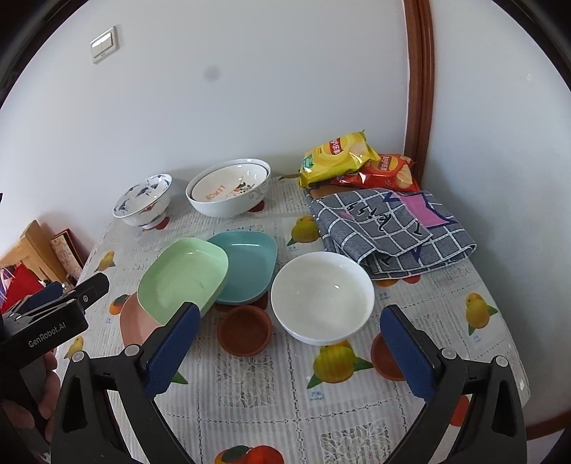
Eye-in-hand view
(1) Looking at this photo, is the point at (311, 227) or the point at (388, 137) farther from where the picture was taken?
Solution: the point at (388, 137)
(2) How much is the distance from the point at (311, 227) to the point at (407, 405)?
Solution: 33.5 centimeters
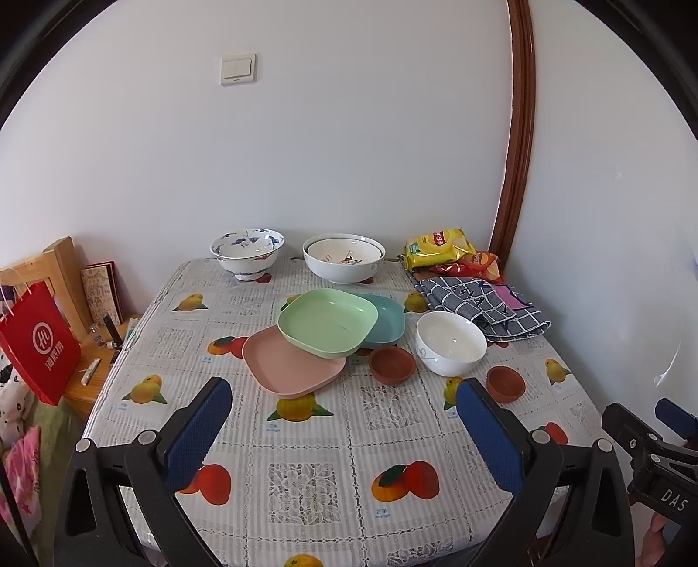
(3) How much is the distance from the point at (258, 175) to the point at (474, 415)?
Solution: 69.6 centimeters
